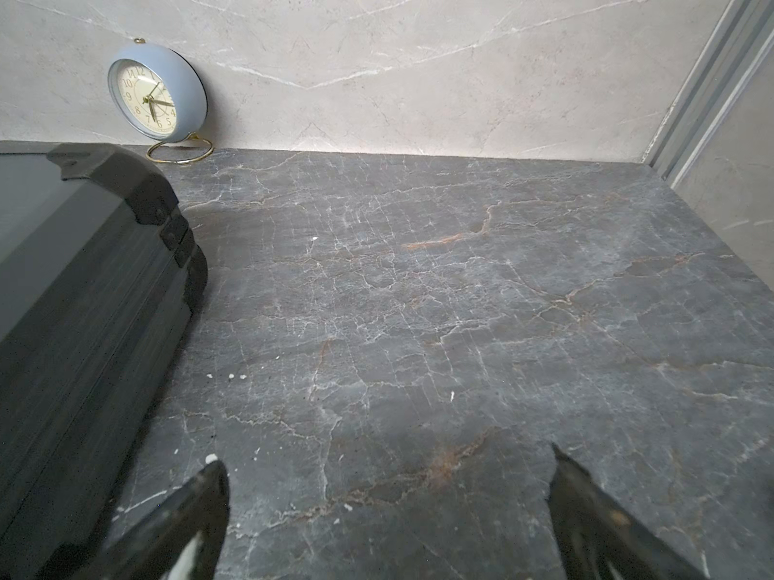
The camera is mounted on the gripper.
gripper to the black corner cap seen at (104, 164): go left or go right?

Left.

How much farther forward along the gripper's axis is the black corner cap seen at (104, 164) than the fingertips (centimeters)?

11.2 cm.

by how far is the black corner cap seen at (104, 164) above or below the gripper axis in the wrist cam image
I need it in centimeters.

Up: 6.8 cm.

